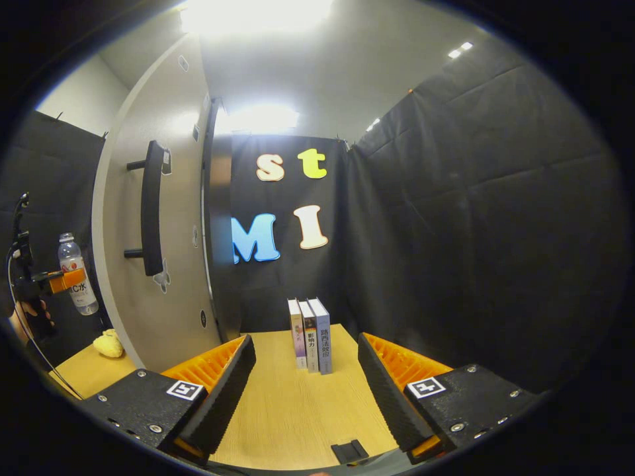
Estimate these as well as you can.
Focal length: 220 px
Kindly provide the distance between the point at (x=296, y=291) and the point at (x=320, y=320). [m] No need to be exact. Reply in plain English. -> The direct distance between the point at (x=296, y=291) and the point at (x=320, y=320) works out to 0.53 m.
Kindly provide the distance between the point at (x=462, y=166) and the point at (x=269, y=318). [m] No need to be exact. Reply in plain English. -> The direct distance between the point at (x=462, y=166) and the point at (x=269, y=318) works out to 1.00 m.
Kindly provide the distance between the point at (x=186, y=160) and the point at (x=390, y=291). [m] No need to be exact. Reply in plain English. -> The direct distance between the point at (x=186, y=160) and the point at (x=390, y=291) works out to 0.82 m.
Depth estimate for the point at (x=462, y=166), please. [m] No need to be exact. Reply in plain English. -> The point at (x=462, y=166) lies at roughly 0.47 m from the camera.
